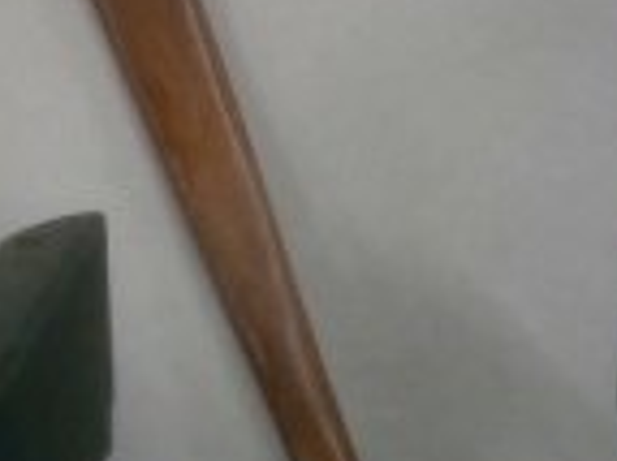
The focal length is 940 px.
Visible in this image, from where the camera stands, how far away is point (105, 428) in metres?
0.106

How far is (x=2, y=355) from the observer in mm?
72

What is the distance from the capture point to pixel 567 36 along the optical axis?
0.477 feet

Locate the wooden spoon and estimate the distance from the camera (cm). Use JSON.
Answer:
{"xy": [235, 217], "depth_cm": 13.8}

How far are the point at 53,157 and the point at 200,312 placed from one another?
3.3cm

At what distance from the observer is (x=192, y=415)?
5.48 inches

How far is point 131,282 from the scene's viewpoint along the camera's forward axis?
0.464ft

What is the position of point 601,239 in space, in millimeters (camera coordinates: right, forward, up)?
(44, 141, -1)

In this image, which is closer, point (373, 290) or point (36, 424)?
point (36, 424)

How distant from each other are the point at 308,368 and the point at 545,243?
1.58 inches

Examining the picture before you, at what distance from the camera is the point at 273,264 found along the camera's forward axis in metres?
0.139

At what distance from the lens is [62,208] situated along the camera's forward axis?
0.143 m

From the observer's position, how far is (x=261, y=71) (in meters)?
0.145

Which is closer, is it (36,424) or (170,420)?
(36,424)

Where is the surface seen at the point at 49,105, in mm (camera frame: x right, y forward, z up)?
(-40, 145, 20)

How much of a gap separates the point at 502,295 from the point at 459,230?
0.038 ft

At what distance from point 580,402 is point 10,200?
0.091 meters
